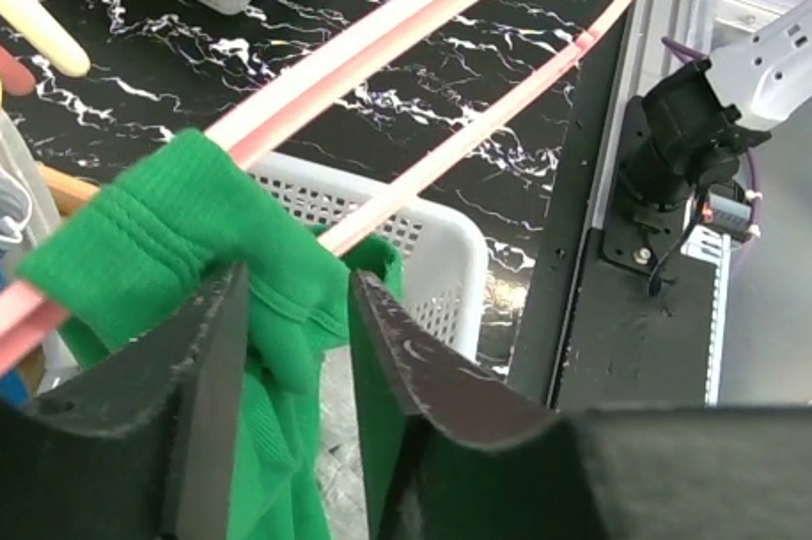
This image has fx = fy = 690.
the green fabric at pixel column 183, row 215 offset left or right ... Left by 2 cm.
